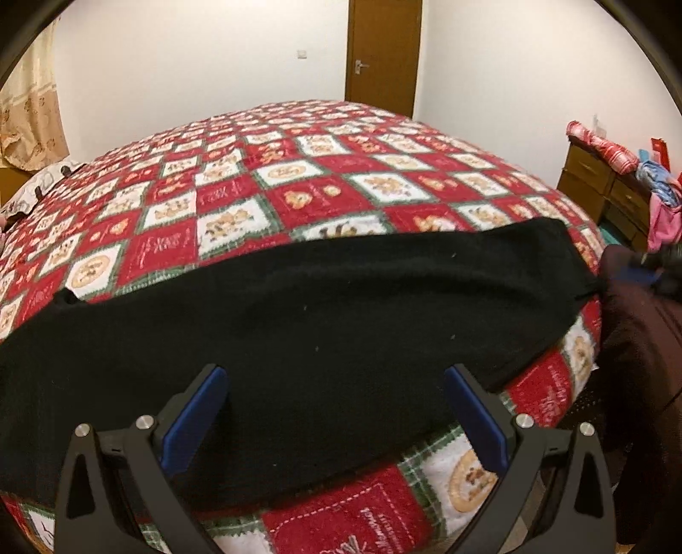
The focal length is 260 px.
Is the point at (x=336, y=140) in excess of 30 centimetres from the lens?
yes
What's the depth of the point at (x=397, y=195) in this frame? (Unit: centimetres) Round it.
28 centimetres or so.
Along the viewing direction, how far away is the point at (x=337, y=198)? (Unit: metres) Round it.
The point at (x=337, y=198) sits about 0.27 metres away.
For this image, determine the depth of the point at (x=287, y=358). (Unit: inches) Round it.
About 5 inches from the camera.
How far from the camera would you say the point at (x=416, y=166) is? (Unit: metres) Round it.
0.38 metres or so.
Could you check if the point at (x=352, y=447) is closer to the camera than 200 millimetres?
yes
